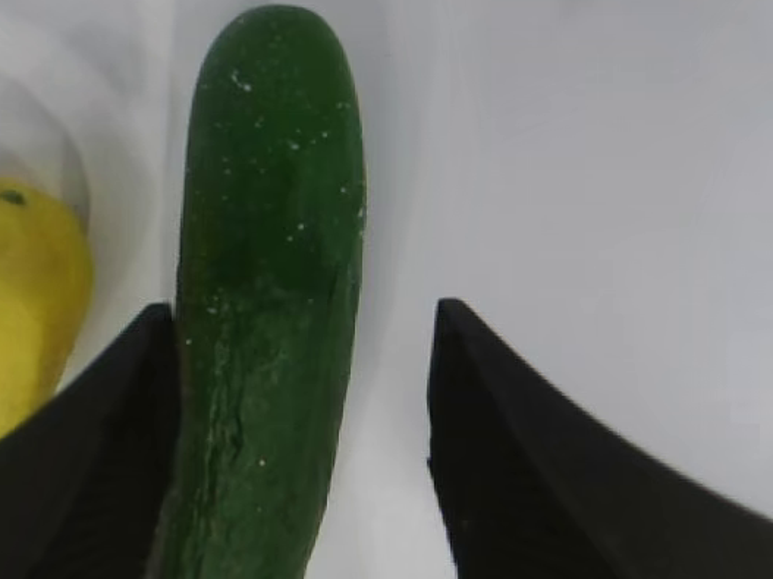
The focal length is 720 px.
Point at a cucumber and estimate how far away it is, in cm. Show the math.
Position in the image: (269, 274)
Edges: (178, 288), (357, 303)
Size in the image = √((357 - 178)² + (303 - 288)²) = 180 px
Actual size ≈ 3.9 cm
Depth = focal length × actual size / size in the image = 720 × 3.9 / 180 = 15.6 cm
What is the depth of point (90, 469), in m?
0.07
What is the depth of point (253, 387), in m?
0.15
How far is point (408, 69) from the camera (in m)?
0.18
